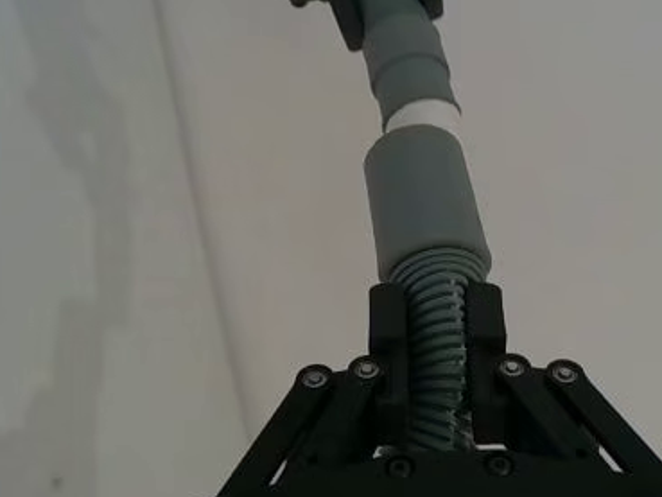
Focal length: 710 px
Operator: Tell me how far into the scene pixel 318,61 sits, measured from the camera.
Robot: roughly 58.1 cm
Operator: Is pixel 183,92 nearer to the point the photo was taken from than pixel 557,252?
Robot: nope
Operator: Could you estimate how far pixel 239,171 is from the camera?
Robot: roughly 59.4 cm
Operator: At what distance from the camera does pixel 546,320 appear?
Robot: roughly 49.9 cm
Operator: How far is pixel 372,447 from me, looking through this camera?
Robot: roughly 15.3 cm
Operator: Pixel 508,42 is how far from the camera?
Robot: roughly 52.5 cm
